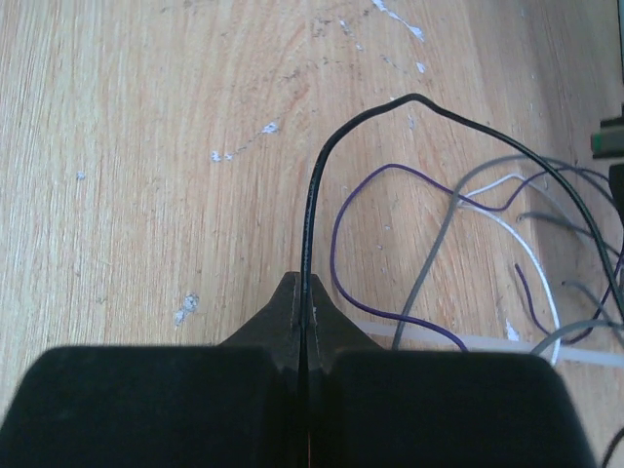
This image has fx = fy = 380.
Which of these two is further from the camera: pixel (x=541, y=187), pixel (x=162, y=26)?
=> pixel (x=541, y=187)
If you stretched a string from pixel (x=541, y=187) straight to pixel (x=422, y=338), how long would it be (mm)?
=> 136 millimetres
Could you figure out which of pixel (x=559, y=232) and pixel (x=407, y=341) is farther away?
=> pixel (x=559, y=232)
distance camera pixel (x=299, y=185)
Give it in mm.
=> 173 millimetres
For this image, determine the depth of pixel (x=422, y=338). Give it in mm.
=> 182 millimetres
